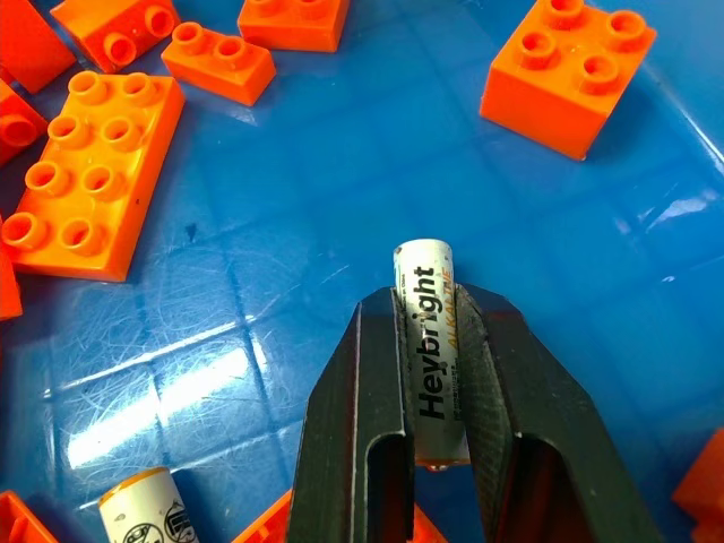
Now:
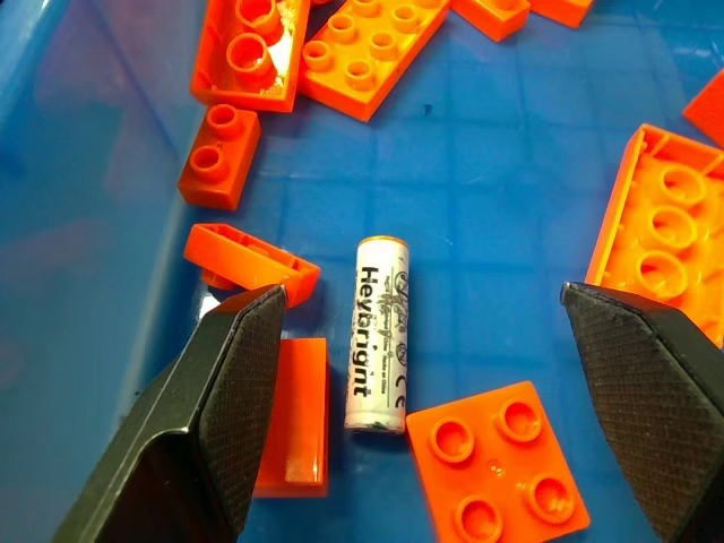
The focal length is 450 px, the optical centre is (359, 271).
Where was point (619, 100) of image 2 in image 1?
[407, 125]
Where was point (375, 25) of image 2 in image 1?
[90, 155]
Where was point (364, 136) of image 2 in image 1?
[127, 298]
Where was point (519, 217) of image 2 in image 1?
[330, 334]
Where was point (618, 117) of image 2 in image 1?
[411, 149]
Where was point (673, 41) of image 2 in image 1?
[448, 24]
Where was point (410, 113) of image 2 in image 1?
[172, 245]
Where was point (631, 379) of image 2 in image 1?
on the gripper
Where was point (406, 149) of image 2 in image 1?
[180, 297]
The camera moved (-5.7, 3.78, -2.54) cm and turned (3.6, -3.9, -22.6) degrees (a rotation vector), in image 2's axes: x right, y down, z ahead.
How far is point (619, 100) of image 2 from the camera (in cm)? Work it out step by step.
In image 1: (407, 125)
Lens distortion: small
Corrected for the turn = (407, 125) rotated by (-3.6, 3.9, 22.6) degrees = (483, 189)
Shift in x = 483 − 619 = -136 px
Pixels from centre = 483 − 359 = 124 px
Depth = (focal length × move right − pixels from centre × move ahead) ÷ shift = (450 × (-5.7) − 124 × (-2.54)) ÷ (-136) = (-2565 − (-314.96)) ÷ (-136) = -2250.04 ÷ (-136) = 16.5 cm
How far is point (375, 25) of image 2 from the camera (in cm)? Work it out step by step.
In image 1: (90, 155)
Lens distortion: small
Corrected for the turn = (90, 155) rotated by (-3.6, 3.9, 22.6) degrees = (190, 104)
Shift in x = 190 − 375 = -185 px
Pixels from centre = 190 − 359 = -169 px
Depth = (focal length × move right − pixels from centre × move ahead) ÷ shift = (450 × (-5.7) − (-169) × (-2.54)) ÷ (-185) = (-2565 − 429.26) ÷ (-185) = -2994.26 ÷ (-185) = 16.2 cm
